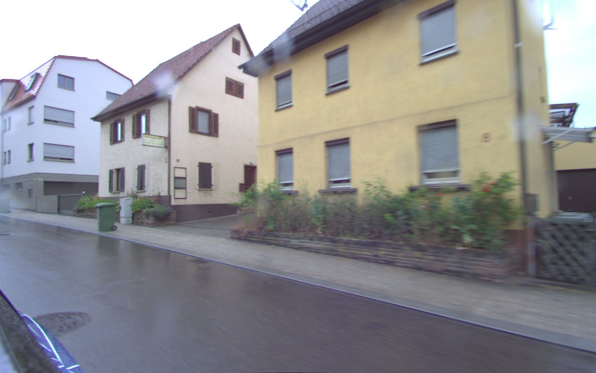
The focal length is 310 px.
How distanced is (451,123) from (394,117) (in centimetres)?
120

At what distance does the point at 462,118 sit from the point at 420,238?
7.96 feet

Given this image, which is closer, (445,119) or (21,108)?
(445,119)

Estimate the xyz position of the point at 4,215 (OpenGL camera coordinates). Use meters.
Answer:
(-20.57, -2.05, -22.03)

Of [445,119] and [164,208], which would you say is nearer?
[445,119]

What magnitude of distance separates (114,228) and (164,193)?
262 centimetres

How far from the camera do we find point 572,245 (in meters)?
4.97

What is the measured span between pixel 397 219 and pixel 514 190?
2139mm

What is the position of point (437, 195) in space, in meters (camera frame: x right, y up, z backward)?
(2.93, -0.21, -6.30)

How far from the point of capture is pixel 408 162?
22.5 feet

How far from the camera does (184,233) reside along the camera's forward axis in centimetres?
1123

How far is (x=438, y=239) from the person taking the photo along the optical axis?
5.82 m

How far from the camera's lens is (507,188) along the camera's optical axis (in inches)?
190

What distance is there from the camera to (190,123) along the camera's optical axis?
14733 millimetres

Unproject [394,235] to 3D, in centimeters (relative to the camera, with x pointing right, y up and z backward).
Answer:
(215, -103, -659)

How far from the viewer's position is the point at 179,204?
46.5ft

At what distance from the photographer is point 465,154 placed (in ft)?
19.9

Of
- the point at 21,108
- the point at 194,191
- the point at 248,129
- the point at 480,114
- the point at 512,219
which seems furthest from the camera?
the point at 21,108

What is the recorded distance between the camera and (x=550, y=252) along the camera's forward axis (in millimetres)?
5141

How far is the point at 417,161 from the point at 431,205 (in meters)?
1.21

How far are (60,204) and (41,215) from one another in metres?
2.02

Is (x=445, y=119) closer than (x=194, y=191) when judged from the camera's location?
Yes

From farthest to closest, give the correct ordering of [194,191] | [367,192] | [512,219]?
[194,191], [367,192], [512,219]
